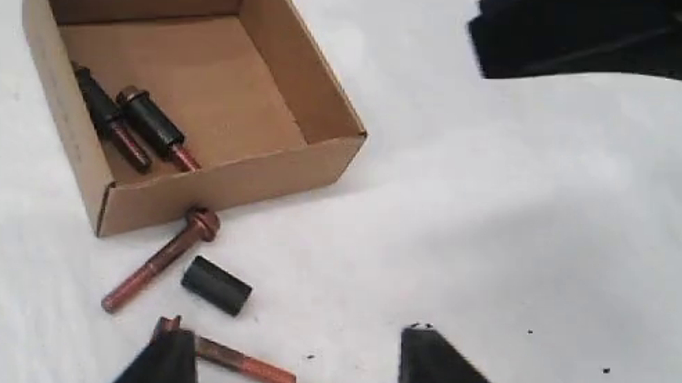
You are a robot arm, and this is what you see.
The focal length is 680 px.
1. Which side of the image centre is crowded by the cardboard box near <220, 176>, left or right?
left
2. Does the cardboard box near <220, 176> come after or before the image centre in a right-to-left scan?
after
